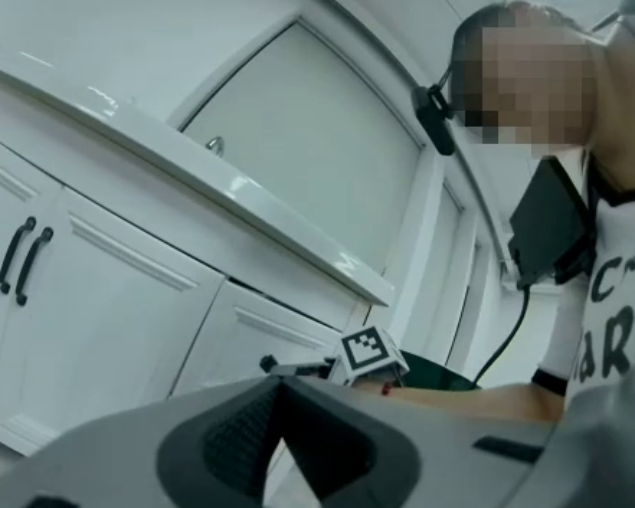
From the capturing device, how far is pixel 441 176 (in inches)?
74.06

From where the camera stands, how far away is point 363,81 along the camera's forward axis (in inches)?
62.06

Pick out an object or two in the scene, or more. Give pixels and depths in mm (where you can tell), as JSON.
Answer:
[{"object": "door handles", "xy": [23, 264]}, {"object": "countertop", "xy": [186, 177], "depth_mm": 276}]

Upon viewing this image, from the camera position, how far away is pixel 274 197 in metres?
0.34

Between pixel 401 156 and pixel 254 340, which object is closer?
pixel 254 340

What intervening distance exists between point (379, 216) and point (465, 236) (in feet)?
4.78

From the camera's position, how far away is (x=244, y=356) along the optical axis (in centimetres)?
34.3

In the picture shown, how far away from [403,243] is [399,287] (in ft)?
1.16

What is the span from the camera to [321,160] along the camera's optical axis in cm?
129.5

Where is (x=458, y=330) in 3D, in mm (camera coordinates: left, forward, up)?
(-1854, 2537, -948)

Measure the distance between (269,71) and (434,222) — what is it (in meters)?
1.62

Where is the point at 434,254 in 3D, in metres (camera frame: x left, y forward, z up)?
(-1.158, 2.080, 0.011)

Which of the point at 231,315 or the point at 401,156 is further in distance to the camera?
the point at 401,156

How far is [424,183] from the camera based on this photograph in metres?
1.79

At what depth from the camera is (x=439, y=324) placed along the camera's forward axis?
2052 mm

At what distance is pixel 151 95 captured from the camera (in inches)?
23.58

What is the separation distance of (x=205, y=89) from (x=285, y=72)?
2.016 ft

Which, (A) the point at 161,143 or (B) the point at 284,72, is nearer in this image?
(A) the point at 161,143
